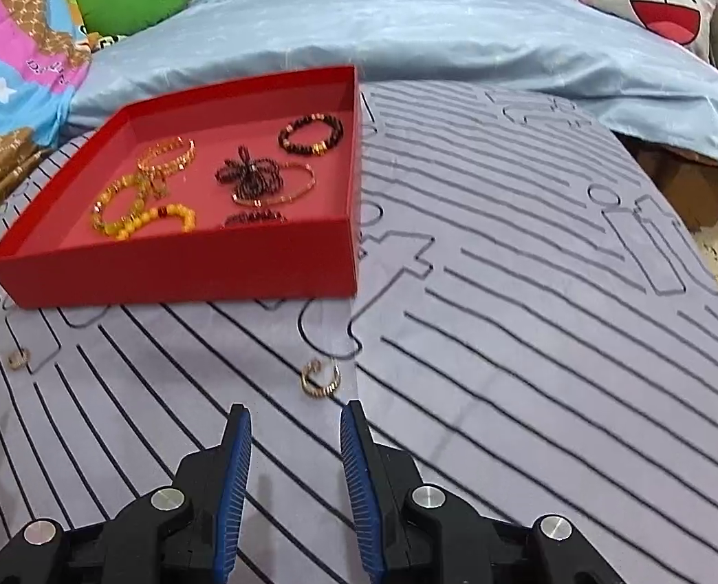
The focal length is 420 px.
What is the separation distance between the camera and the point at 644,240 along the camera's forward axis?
0.232m

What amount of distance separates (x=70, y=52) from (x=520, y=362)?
921mm

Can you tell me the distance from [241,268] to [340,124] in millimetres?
202

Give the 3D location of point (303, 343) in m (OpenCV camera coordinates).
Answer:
(-0.026, 0.024, 0.202)

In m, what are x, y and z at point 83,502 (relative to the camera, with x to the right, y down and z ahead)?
(-0.121, 0.095, 0.146)

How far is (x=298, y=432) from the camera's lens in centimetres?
17.1

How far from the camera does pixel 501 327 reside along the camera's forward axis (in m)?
0.198

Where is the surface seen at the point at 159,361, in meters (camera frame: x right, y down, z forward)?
(-0.101, 0.035, 0.200)

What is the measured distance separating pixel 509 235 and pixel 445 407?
0.392ft

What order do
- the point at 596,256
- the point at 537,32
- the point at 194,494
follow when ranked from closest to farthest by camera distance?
the point at 194,494, the point at 596,256, the point at 537,32

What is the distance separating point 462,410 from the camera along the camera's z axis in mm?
171

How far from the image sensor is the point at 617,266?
0.218 metres

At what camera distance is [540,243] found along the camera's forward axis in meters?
0.236

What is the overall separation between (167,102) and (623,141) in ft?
1.875

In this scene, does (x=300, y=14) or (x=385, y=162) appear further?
(x=300, y=14)

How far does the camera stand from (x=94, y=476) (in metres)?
0.155

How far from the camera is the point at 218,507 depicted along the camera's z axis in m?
0.074

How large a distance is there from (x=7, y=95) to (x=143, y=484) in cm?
65.2

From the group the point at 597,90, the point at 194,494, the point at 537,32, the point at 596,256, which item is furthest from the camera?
the point at 537,32

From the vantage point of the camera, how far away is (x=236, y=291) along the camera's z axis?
216mm

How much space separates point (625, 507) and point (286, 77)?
1.297 ft

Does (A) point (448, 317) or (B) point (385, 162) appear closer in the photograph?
(A) point (448, 317)

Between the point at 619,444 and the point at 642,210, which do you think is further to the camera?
the point at 642,210
